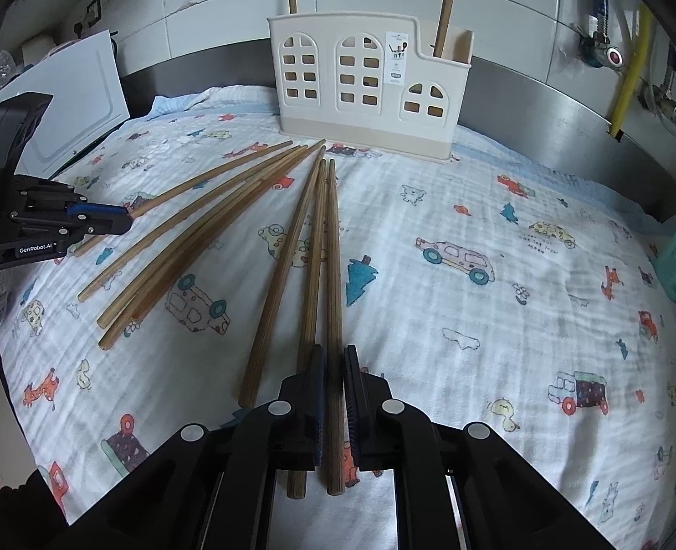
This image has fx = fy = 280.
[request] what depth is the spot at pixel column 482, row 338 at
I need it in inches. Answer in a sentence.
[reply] Relative to the camera, the spot at pixel column 482, row 338 sits at a depth of 5.2in.
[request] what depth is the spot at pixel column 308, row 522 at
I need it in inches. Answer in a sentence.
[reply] Relative to the camera, the spot at pixel column 308, row 522 sits at a depth of 3.1in.
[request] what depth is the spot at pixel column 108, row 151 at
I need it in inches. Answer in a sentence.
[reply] Relative to the camera, the spot at pixel column 108, row 151 sits at a depth of 12.6in.
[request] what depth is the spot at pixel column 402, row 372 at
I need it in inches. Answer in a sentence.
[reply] Relative to the camera, the spot at pixel column 402, row 372 sits at a depth of 4.8in.
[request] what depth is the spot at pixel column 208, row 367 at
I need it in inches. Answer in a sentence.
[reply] Relative to the camera, the spot at pixel column 208, row 367 sits at a depth of 4.7in.
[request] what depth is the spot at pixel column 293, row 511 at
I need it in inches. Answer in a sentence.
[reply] Relative to the camera, the spot at pixel column 293, row 511 sits at a depth of 3.2in.
